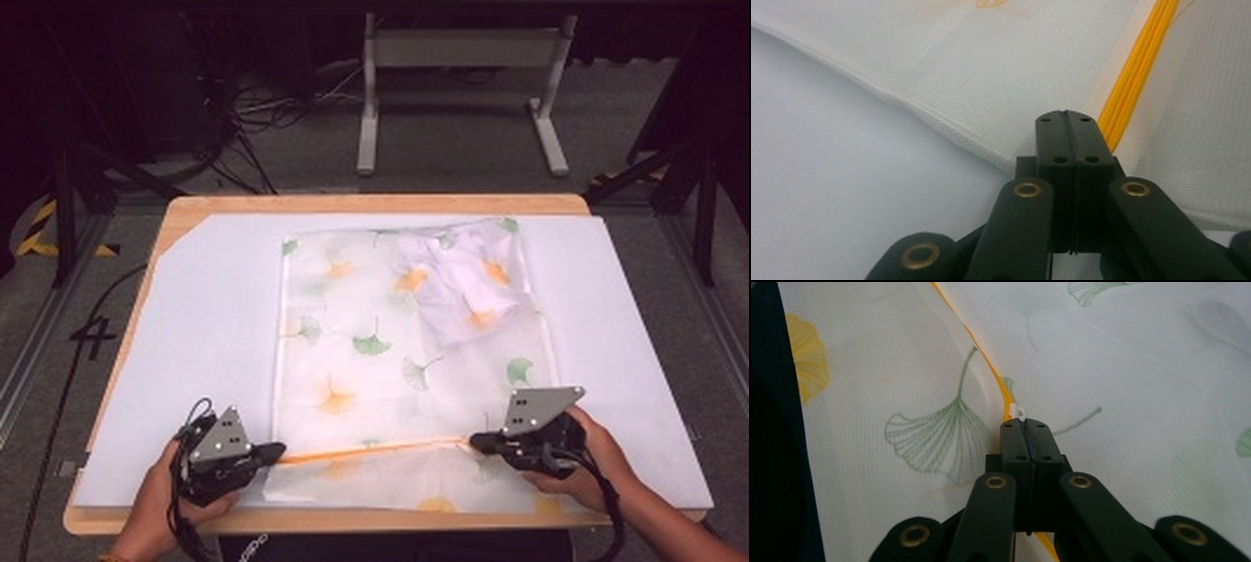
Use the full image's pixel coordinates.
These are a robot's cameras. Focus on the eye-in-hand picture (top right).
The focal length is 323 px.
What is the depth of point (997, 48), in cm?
13.8
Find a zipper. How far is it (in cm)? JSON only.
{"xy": [1143, 54], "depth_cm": 13.4}
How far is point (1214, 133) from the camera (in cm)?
10.9
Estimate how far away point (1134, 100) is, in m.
0.120
